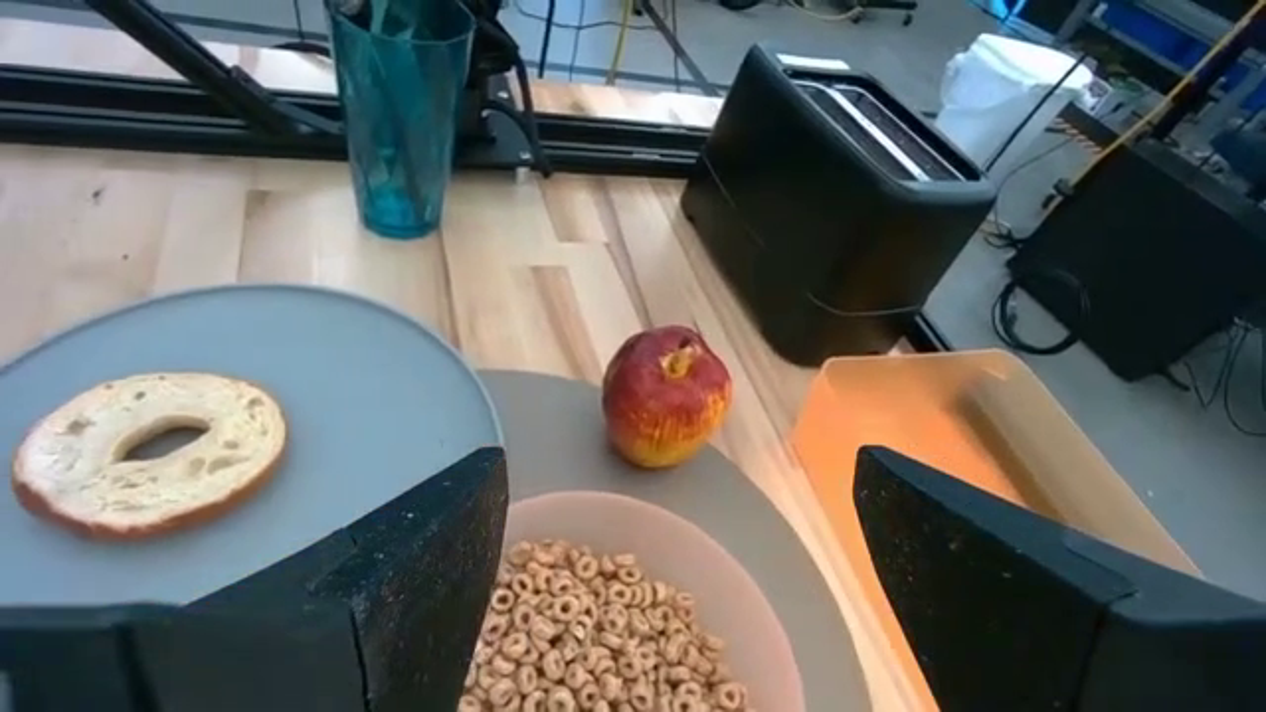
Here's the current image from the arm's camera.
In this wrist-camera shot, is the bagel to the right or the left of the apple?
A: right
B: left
B
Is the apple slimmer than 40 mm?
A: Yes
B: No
B
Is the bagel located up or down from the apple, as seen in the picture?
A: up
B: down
B
